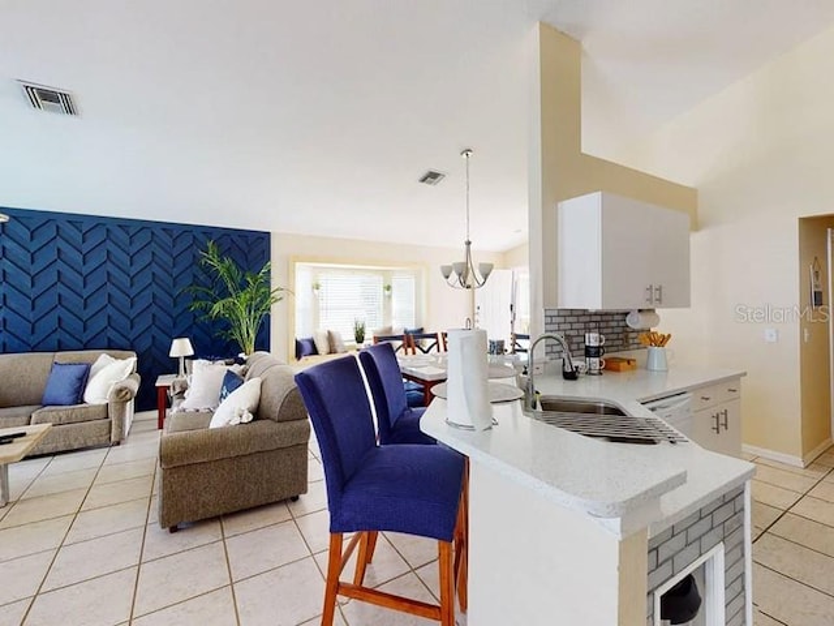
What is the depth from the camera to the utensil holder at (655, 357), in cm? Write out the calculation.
Edge pixels: (657, 346), (657, 371)
Actual size across the view ≈ 17.8 cm
Size in pixels = 371 - 346 = 25 px
Focal length ≈ 380 px
Depth = focal length * actual size / size in pixels = 380 * 17.8 / 25 = 270.6 cm
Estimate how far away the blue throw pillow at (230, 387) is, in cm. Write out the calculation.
Edge pixels: (232, 370), (219, 401)
Actual size across the view ≈ 27.7 cm
Size in pixels = sqrt((232 - 219)^2 + (401 - 370)^2) = 34 px
Depth = focal length * actual size / size in pixels = 380 * 27.7 / 34 = 309.6 cm
